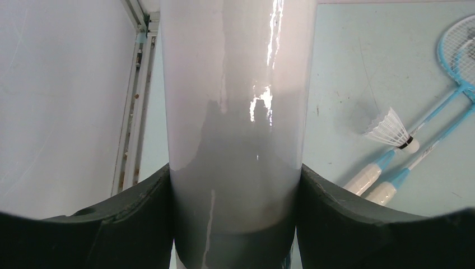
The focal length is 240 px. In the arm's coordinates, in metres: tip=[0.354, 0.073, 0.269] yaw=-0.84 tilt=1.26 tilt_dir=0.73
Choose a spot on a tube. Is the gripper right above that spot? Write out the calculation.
Tube: pixel (238, 42)
Spot straight below the gripper: (236, 164)
Error right in the image: about 0.003 m
Error up in the image: about 0.017 m
Image right, in the arm's axes = (cos(yaw), sin(yaw)) = (cos(-0.84), sin(-0.84)) = (0.667, -0.745)
Image up, in the arm's axes = (-sin(yaw), cos(yaw)) = (0.745, 0.667)
Move = error right * image right + error up * image up = 0.003 * (0.667, -0.745) + 0.017 * (0.745, 0.667) = (0.015, 0.009) m
Target = tip + move = (0.354, 0.073) + (0.015, 0.009) = (0.369, 0.082) m
Distance to move = sqrt(0.015^2 + 0.009^2) = 0.017 m
Lined up (within 0.02 m)? 0.017 < 0.02, so yes
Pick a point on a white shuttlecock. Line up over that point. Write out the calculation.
White shuttlecock: pixel (386, 131)
Spot straight below the gripper: (236, 164)
Error right in the image: about 0.234 m
Error up in the image: about 0.107 m
Image right, in the arm's axes = (cos(yaw), sin(yaw)) = (cos(-0.84), sin(-0.84)) = (0.667, -0.745)
Image up, in the arm's axes = (-sin(yaw), cos(yaw)) = (0.745, 0.667)
Move = error right * image right + error up * image up = 0.234 * (0.667, -0.745) + 0.107 * (0.745, 0.667) = (0.236, -0.103) m
Target = tip + move = (0.354, 0.073) + (0.236, -0.103) = (0.590, -0.030) m
Distance to move = sqrt(0.236^2 + (-0.103)^2) = 0.257 m
Lined up before moving (within 0.02 m)? 0.257 >= 0.02, so no
